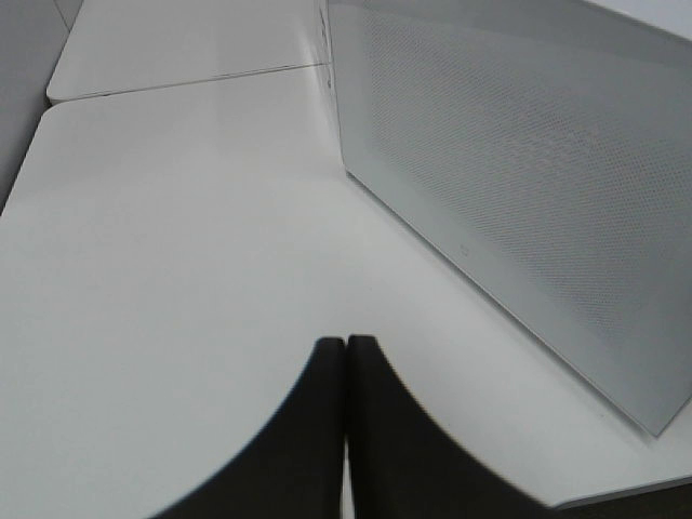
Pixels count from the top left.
1. In this picture, how far from the camera is the white table @ (162,215)? (Unit: inches)
22 inches
2. The spot at (21,380) farther than the dotted white panel @ (520,183) by? (Unit: inches)
4 inches
3. Find the depth of the spot at (75,89). (Unit: inches)
29 inches
4. Estimate depth: the spot at (647,421). (Unit: inches)
14 inches
5. Is the spot at (486,412) at less than 20 inches from the camera? (Y/N)
Y
6. How far away from the viewer does the spot at (612,263) sit? (Unit: inches)
12 inches
7. Quick one: depth of the spot at (90,337)? (Unit: inches)
18 inches
8. Find the depth of the spot at (37,143). (Unit: inches)
26 inches
